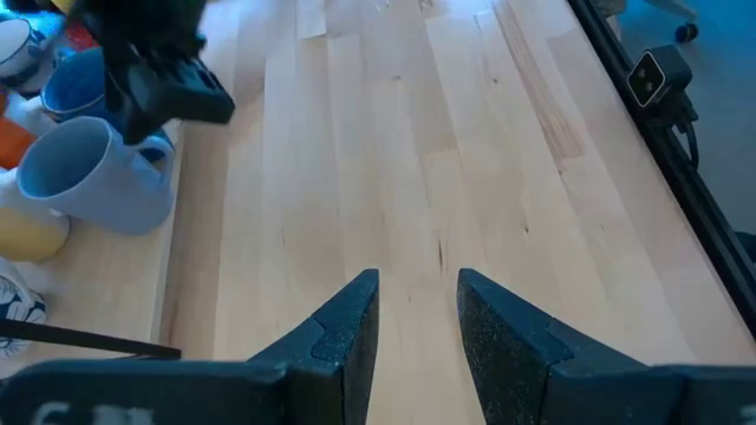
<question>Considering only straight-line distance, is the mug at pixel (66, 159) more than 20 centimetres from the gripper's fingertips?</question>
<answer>yes</answer>
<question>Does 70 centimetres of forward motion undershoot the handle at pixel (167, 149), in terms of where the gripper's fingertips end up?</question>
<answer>no</answer>
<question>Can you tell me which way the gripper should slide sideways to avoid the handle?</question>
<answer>right</answer>
